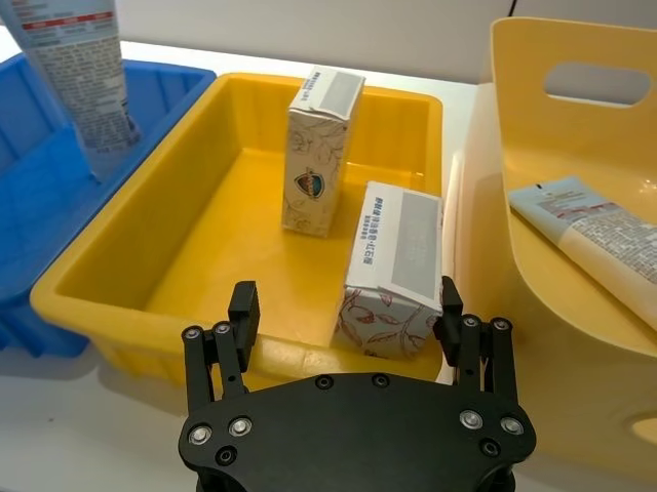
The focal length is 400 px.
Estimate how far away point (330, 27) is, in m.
0.452
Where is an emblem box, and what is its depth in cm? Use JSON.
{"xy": [320, 145], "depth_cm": 22.8}
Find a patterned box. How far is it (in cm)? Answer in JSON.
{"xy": [393, 270], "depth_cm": 14.1}
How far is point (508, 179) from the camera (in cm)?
35.5
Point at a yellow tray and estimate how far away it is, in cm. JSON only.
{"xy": [144, 262], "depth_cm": 23.8}
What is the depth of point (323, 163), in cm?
23.8
